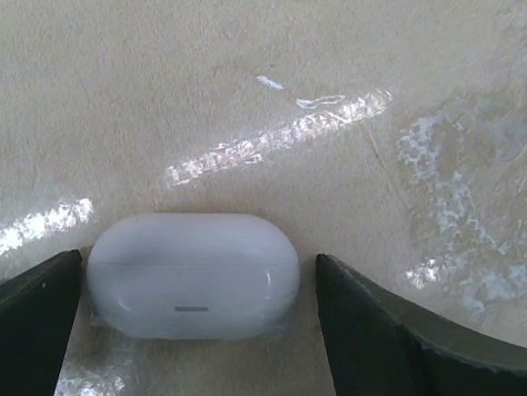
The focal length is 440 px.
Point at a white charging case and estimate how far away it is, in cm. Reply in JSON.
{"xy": [170, 276], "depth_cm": 13.0}
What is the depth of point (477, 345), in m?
0.073
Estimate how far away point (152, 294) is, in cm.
13.0
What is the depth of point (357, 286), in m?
0.109
